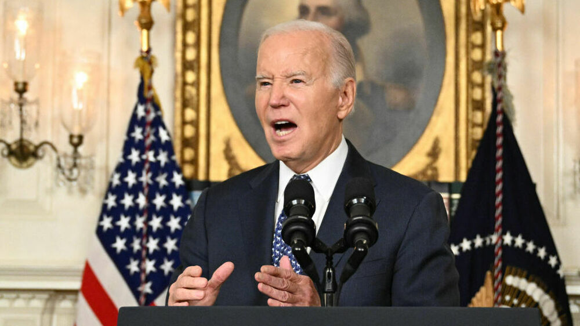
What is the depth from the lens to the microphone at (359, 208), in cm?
361.7
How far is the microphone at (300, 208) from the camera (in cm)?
364.8
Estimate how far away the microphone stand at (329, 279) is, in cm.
362.9
